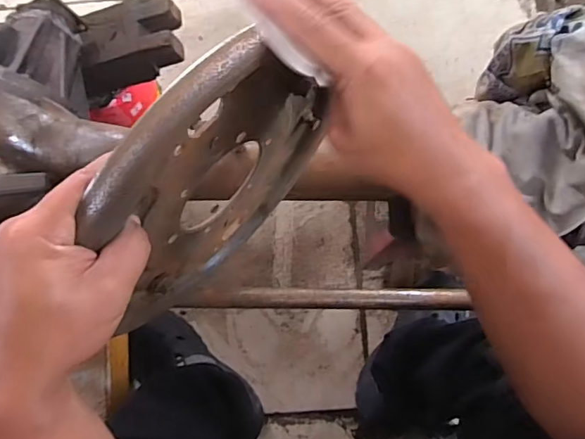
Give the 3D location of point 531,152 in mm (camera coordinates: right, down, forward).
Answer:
(237, -67, 481)

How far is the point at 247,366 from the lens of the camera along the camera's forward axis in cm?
80.0

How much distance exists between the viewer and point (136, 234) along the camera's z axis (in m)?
0.28

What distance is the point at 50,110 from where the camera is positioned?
0.53 m

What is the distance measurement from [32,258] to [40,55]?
1.539ft

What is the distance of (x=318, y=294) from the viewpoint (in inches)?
19.63

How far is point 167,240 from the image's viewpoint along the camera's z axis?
38.1 cm

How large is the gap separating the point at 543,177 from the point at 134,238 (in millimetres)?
400

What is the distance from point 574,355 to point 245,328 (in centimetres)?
59.8

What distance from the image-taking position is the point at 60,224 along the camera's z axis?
247 mm

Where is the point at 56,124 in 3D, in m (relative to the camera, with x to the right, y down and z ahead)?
(-0.257, -0.104, 0.526)

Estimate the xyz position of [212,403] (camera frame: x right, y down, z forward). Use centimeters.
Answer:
(-10.6, 24.3, 63.7)

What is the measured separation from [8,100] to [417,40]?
2.342 ft

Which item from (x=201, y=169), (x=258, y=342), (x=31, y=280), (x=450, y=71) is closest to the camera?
(x=31, y=280)

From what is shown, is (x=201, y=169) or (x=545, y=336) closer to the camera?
(x=545, y=336)

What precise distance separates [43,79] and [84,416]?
467mm

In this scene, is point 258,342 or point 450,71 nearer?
point 258,342

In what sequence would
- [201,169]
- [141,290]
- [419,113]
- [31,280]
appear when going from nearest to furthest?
[31,280] → [419,113] → [201,169] → [141,290]

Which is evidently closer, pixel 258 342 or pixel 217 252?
pixel 217 252

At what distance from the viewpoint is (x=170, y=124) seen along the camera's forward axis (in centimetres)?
25.0

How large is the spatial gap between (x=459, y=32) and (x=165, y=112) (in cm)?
83.1

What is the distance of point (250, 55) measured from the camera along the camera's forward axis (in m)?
0.27

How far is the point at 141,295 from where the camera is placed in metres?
0.41
